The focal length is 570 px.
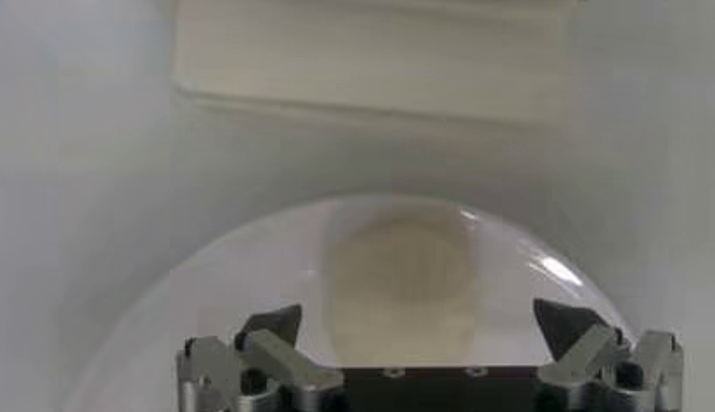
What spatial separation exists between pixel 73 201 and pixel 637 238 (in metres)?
0.309

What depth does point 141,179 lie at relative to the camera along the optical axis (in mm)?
302

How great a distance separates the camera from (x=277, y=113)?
308mm

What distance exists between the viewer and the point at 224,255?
0.284 metres

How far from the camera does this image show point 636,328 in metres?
0.320

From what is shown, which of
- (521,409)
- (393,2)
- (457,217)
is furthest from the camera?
(457,217)

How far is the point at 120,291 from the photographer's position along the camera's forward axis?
0.301 m

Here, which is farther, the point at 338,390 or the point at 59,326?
the point at 59,326

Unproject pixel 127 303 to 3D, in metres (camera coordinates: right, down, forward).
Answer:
(-0.117, 0.050, 0.301)

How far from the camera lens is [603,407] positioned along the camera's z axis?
15.0 centimetres

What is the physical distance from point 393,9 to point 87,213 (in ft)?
0.789

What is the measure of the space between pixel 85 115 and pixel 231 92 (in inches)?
8.67

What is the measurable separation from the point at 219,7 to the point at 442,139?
217 mm

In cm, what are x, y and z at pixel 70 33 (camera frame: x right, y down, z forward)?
(-14.8, -8.9, 30.1)

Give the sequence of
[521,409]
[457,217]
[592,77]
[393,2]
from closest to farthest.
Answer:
[393,2], [521,409], [457,217], [592,77]

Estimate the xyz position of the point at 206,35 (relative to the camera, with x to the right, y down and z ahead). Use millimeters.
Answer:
(-29, -33, 111)

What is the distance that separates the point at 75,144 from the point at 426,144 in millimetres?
183

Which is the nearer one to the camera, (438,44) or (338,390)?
(438,44)

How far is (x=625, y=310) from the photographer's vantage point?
32.0 cm

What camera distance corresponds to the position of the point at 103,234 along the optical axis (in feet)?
0.986

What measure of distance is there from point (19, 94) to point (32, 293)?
0.332ft

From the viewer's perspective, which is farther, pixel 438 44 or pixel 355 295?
pixel 355 295

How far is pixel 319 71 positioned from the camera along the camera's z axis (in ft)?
0.376
